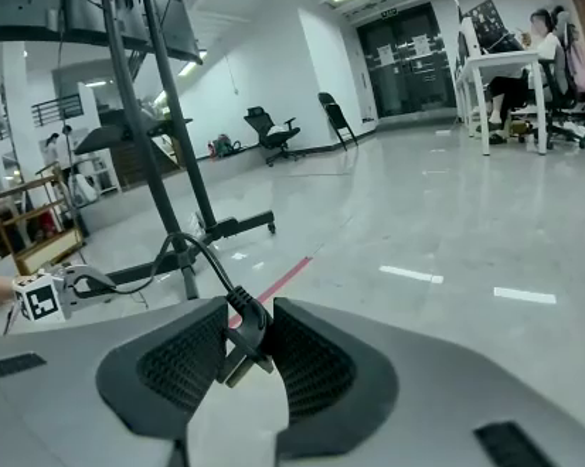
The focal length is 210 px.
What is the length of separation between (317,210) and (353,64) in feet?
14.822

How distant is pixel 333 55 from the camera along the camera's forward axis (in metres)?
2.992

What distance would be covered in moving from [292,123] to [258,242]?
118.46 inches

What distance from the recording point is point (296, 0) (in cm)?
216.0

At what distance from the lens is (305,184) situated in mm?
1768

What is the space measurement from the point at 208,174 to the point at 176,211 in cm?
110.1

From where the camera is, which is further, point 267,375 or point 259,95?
point 259,95

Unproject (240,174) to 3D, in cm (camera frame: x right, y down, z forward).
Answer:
(-78.6, -88.3, 308.7)

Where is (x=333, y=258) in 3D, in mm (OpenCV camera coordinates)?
(146, 89, 783)

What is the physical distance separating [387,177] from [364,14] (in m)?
4.507

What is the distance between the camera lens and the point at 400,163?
5.789ft

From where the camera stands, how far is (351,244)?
2.758 feet

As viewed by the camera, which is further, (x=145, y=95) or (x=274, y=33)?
(x=145, y=95)

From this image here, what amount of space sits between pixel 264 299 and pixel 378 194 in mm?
929

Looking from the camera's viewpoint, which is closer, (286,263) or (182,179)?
(286,263)

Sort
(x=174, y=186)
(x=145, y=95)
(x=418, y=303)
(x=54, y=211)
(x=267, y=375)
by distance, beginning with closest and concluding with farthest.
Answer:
(x=267, y=375), (x=418, y=303), (x=54, y=211), (x=174, y=186), (x=145, y=95)

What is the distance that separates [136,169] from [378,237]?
15.442 ft

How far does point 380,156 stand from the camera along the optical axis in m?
2.166

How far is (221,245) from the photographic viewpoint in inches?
40.24

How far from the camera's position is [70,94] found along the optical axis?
384.7 centimetres

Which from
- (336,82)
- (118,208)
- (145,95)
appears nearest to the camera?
(118,208)

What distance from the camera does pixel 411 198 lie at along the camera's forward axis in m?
1.088

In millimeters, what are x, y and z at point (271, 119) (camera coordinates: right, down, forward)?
(-335, -2039, 3487)
